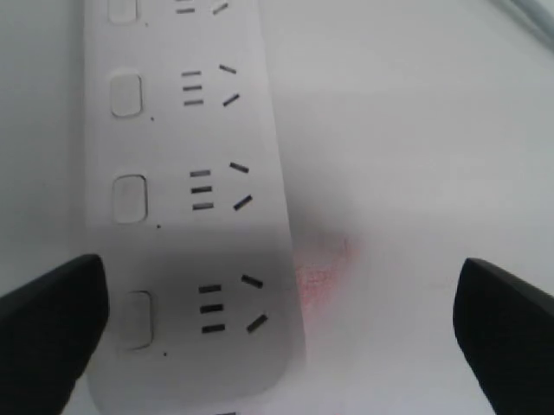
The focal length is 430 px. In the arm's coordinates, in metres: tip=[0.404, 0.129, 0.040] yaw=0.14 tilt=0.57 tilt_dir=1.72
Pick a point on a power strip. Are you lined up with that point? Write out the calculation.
Power strip: at (226, 260)
Where the gripper would land: (278, 305)
Offset right in the picture ≈ -0.019 m
Offset up in the picture ≈ 0.015 m
Picture right, in the arm's axes = (cos(yaw), sin(yaw)) = (cos(0.14), sin(0.14)) = (0.990, 0.140)
Picture up, in the arm's axes = (-sin(yaw), cos(yaw)) = (-0.140, 0.990)
Move = offset right · picture right + offset up · picture up = -0.019 · (0.990, 0.140) + 0.015 · (-0.140, 0.990) = (-0.021, 0.012) m
Goal = tip + move = (0.404, 0.129) + (-0.021, 0.012) = (0.383, 0.141) m
Length of the move = √((-0.021)² + 0.012²) = 0.024 m
Lined up (within 0.02 m)? 0.024 ≥ 0.02, so no
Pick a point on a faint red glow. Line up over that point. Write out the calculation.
Faint red glow: at (320, 272)
Where the gripper would land: (278, 305)
Offset right in the picture ≈ 0.019 m
Offset up in the picture ≈ 0.012 m
Picture right, in the arm's axes = (cos(yaw), sin(yaw)) = (cos(0.14), sin(0.14)) = (0.990, 0.140)
Picture up, in the arm's axes = (-sin(yaw), cos(yaw)) = (-0.140, 0.990)
Move = offset right · picture right + offset up · picture up = 0.019 · (0.990, 0.140) + 0.012 · (-0.140, 0.990) = (0.017, 0.015) m
Goal = tip + move = (0.404, 0.129) + (0.017, 0.015) = (0.421, 0.144) m
Length of the move = √(0.017² + 0.015²) = 0.023 m
Already lined up (within 0.02 m)? 0.023 ≥ 0.02, so no
